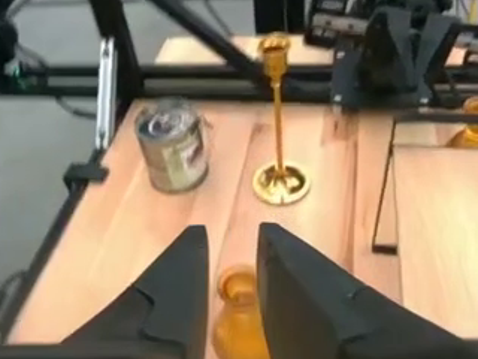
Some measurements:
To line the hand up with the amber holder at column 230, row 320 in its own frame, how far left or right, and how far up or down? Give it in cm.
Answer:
right by 2.5 and down by 22.4
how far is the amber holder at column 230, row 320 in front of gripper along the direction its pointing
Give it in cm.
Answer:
25.1
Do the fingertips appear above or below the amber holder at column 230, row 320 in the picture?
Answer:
above
